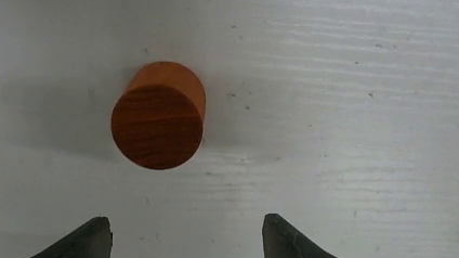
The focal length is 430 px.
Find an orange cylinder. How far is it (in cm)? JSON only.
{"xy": [159, 116], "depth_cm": 13.1}
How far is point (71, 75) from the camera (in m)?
0.15
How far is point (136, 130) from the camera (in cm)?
13.3
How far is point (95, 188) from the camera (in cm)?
17.7
